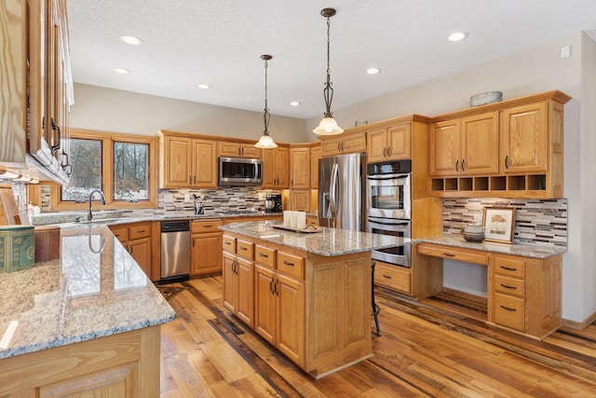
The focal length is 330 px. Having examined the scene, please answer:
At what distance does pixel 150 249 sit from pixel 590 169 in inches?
207

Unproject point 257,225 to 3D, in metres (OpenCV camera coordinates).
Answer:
(-0.44, 0.28, 3.56)

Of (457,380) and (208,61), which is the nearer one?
(457,380)

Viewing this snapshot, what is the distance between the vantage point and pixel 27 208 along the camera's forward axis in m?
3.39

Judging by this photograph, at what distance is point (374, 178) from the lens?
4.32 m

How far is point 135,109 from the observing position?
16.3 ft

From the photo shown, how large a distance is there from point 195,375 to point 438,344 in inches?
78.3

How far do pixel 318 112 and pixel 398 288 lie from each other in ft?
11.9

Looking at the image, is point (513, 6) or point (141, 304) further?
point (513, 6)

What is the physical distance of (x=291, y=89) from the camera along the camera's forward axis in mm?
4793

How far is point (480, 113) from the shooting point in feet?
11.5

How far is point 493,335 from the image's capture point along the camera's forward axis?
298cm

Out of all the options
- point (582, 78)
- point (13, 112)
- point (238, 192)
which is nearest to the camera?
point (13, 112)

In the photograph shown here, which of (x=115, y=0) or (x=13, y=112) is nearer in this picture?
(x=13, y=112)

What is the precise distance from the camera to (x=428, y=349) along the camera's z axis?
270 centimetres

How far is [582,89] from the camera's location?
10.2ft

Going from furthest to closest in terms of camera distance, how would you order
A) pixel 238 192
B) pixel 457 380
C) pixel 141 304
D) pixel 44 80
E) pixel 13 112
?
pixel 238 192
pixel 457 380
pixel 141 304
pixel 44 80
pixel 13 112

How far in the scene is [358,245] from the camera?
231 cm

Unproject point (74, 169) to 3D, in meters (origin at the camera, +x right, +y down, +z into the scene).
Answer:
(-3.17, -0.42, 4.62)

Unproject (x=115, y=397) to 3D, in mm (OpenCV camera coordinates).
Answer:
(-550, 599, 986)

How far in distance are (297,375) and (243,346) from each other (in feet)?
2.09

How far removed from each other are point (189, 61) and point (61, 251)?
2.58 m

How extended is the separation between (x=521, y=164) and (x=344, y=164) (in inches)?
86.1
